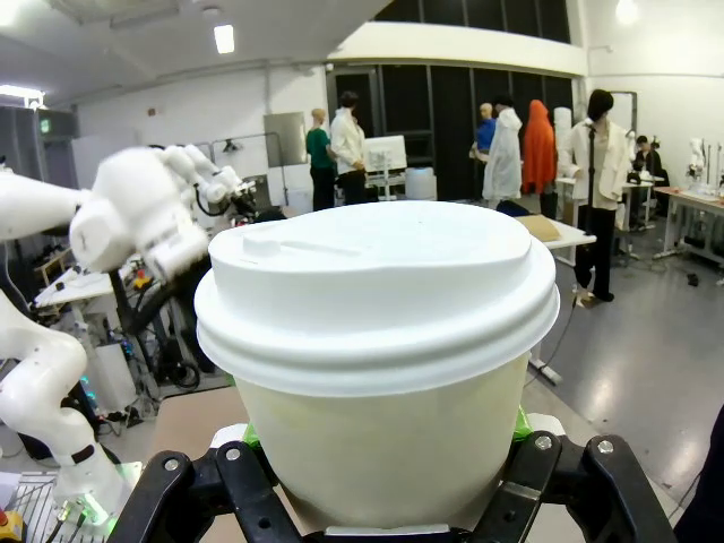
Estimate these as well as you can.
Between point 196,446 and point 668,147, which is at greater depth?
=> Point 668,147
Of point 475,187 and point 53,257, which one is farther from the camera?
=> Point 475,187
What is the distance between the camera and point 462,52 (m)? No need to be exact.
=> 6.0 m
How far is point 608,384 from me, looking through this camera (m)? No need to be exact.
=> 2.2 m
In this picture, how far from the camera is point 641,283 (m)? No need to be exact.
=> 3.4 m
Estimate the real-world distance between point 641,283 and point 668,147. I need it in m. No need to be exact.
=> 3.9 m
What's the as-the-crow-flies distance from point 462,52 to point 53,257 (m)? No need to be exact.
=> 6.6 m
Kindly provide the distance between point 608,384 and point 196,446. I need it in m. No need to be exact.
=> 2.3 m
